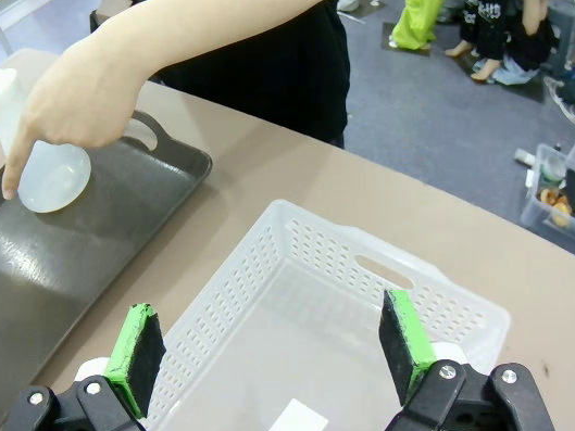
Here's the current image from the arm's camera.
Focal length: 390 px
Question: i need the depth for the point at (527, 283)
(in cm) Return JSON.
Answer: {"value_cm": 35.2}

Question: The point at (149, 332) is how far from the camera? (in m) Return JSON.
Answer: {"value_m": 0.123}

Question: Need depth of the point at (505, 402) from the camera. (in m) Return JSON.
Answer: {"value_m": 0.073}

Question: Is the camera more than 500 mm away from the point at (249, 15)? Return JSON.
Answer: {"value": false}

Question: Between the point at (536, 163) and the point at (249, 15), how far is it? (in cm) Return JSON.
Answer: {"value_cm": 155.0}

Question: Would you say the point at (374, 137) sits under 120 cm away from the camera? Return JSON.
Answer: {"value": false}

